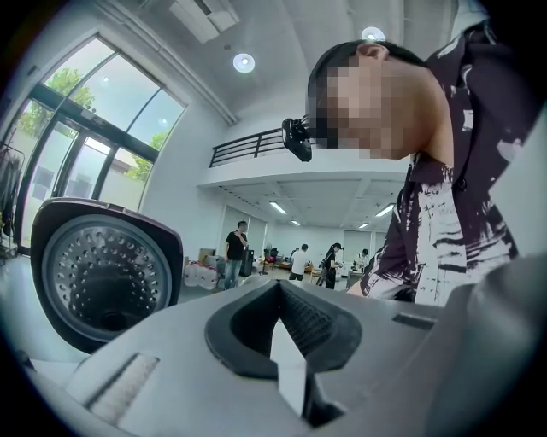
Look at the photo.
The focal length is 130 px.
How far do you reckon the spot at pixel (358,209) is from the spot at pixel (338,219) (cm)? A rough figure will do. 136 cm
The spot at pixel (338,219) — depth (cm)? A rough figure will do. 497 cm
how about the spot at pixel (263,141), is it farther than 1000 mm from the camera yes
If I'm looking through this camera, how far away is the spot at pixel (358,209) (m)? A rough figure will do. 3.66 m
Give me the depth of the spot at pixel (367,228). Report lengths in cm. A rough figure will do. 502 cm
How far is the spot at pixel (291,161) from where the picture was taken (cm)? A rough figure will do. 214 cm
